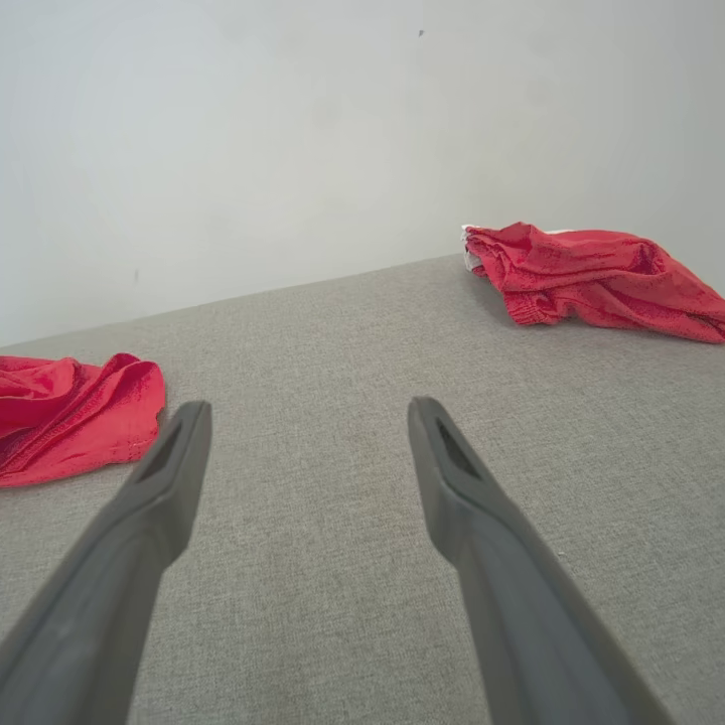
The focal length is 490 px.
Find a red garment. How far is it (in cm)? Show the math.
Position in the image: (601, 275)
Edges: (600, 325), (609, 232)
Span in pixels = √((609 − 600)² + (325 − 232)²) = 93 px
True span ≈ 6.0 cm
Depth = focal length × true span ÷ span in pixels = 490 × 6.0 ÷ 93 = 31.6 cm
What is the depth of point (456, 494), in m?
0.086
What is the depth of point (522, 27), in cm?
54.0
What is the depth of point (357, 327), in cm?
37.1
